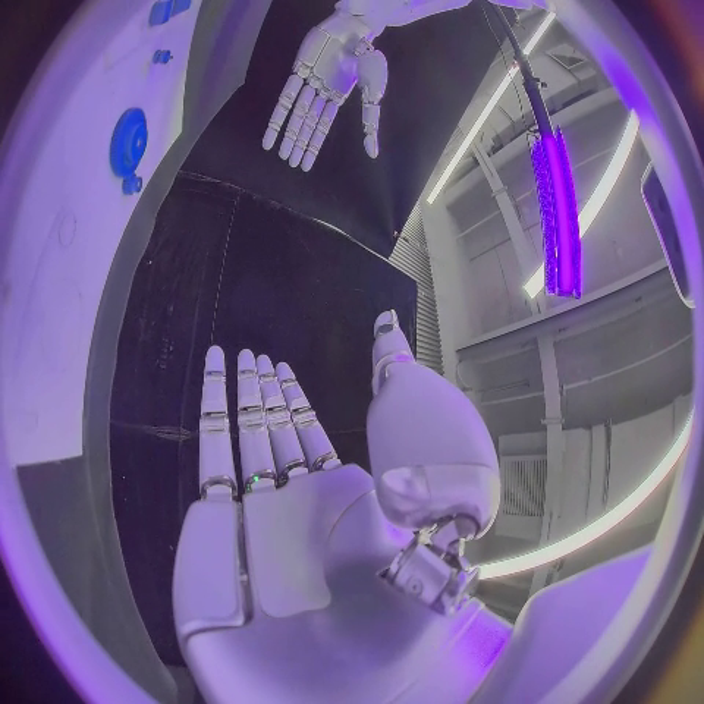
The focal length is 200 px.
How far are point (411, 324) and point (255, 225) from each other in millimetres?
945

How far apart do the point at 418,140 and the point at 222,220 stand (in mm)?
985

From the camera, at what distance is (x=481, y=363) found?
170.0 cm

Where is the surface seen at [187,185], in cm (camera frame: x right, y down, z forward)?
(-66.7, -56.2, 57.0)

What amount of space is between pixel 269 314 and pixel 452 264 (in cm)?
208.8

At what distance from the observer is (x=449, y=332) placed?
1.69 metres

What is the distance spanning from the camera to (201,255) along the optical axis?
63.2 cm

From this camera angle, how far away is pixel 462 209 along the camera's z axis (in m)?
2.26

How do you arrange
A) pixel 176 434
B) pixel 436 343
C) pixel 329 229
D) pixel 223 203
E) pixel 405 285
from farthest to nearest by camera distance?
pixel 436 343
pixel 405 285
pixel 329 229
pixel 223 203
pixel 176 434

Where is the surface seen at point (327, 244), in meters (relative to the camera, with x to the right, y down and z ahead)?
(-0.085, -0.423, 0.925)

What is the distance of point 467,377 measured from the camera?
175.3 cm

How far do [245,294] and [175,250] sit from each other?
0.34 meters

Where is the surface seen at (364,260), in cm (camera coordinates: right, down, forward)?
(10.5, -39.5, 103.2)

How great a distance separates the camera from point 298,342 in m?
0.80

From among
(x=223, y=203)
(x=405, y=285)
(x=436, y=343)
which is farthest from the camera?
(x=436, y=343)

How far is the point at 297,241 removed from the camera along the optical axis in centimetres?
84.1

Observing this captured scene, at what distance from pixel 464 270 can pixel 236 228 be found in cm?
247.5

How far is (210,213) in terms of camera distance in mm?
653

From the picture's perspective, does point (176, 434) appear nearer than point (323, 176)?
Yes

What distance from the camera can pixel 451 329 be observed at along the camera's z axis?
67.30 inches

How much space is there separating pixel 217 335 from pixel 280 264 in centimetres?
34.9

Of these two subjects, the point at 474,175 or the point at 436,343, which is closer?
the point at 436,343

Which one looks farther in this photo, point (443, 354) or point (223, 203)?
point (443, 354)
